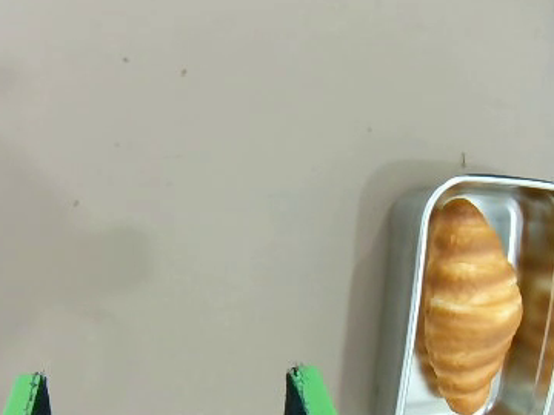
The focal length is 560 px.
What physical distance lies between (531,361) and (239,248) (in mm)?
224

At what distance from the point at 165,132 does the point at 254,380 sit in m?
0.161

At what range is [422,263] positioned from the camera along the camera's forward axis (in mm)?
315

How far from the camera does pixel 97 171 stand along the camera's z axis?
0.303 m

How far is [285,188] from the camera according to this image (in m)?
0.334

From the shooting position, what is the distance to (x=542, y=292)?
359mm

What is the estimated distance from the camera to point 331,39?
0.336 meters

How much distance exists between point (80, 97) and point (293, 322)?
0.185m

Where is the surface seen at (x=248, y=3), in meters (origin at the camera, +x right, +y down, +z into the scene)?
(-0.014, -0.122, 0.321)

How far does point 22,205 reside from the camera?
0.958ft

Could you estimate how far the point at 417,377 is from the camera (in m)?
0.369

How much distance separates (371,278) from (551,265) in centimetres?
12.9

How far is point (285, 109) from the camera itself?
331mm

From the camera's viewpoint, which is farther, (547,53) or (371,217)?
(547,53)

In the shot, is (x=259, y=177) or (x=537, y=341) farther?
(x=537, y=341)

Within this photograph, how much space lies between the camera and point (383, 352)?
1.156ft

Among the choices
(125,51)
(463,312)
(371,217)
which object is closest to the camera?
(125,51)

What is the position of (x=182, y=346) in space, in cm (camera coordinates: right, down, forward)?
(-5.6, 8.3, 32.3)

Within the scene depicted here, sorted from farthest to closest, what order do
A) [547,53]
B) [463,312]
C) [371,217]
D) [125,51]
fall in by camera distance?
[547,53]
[371,217]
[463,312]
[125,51]

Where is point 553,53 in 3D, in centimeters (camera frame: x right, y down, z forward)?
(21.6, -12.0, 38.8)

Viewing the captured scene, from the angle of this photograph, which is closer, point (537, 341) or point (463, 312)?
point (463, 312)

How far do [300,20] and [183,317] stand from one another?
19.3 cm

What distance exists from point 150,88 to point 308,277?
0.147m
